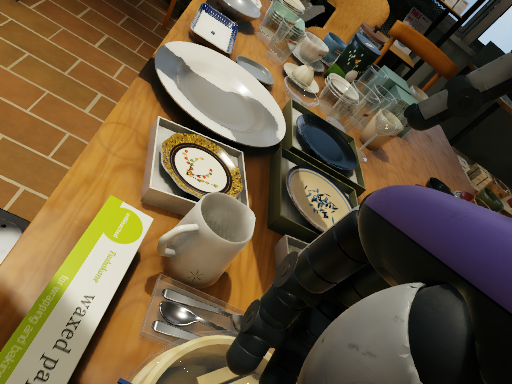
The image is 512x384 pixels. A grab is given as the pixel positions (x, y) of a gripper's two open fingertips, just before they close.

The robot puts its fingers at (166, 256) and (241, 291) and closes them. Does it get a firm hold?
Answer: No

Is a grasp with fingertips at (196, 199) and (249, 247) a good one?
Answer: Yes

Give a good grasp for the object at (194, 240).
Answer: [[181, 210], [241, 261]]

